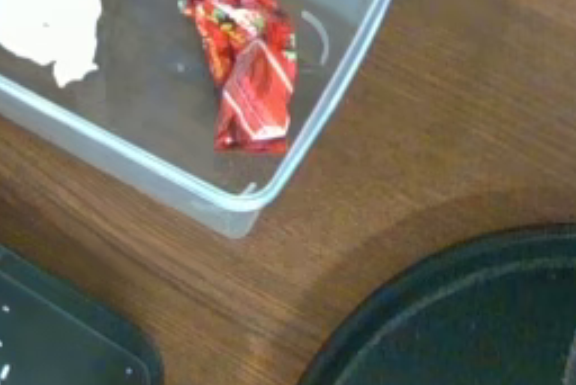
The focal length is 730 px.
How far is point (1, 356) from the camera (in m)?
0.375
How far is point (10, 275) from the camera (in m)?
0.390
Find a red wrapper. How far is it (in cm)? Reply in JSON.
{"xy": [241, 21], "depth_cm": 42.8}
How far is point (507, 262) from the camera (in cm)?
39.1
